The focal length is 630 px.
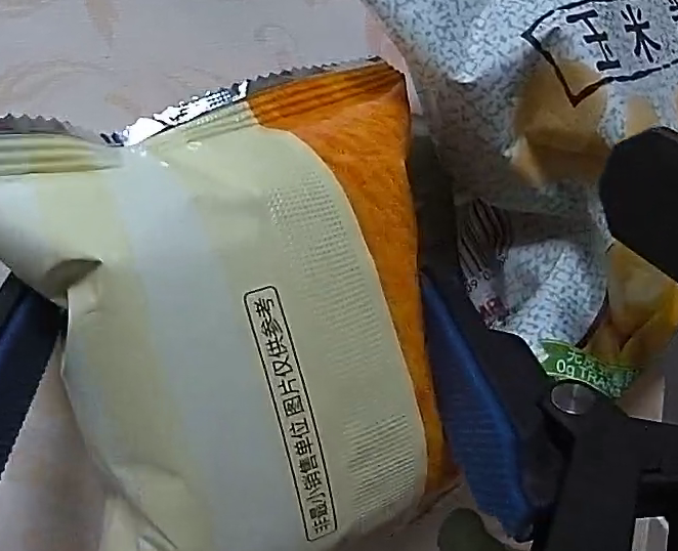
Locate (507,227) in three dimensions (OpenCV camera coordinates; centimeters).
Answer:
(3.5, -0.9, 12.9)

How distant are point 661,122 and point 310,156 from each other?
7.3cm

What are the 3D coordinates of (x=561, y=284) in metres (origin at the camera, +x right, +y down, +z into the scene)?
(0.043, 0.003, 0.118)

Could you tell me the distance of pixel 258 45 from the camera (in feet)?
0.454

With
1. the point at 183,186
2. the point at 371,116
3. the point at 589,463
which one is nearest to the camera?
the point at 589,463

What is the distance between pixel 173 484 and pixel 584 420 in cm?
5.8

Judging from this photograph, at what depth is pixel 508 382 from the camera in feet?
0.291

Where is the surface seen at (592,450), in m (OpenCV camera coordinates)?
(0.033, 0.024, 0.076)

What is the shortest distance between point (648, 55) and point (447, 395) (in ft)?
0.273

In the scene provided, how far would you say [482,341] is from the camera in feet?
0.316

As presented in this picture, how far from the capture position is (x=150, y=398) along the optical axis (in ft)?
0.285

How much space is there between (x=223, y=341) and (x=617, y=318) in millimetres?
73

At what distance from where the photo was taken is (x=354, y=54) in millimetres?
150

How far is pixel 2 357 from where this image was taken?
0.275 feet

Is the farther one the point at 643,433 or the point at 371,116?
the point at 371,116

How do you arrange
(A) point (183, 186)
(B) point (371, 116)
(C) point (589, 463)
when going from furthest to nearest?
(B) point (371, 116)
(A) point (183, 186)
(C) point (589, 463)

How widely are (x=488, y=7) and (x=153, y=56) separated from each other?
7.3cm

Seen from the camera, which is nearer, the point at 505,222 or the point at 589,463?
the point at 589,463

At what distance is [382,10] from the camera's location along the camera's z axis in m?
0.115

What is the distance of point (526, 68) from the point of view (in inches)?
4.38

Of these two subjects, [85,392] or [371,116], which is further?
[371,116]

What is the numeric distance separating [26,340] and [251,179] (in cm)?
4.4

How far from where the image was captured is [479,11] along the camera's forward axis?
0.114 metres
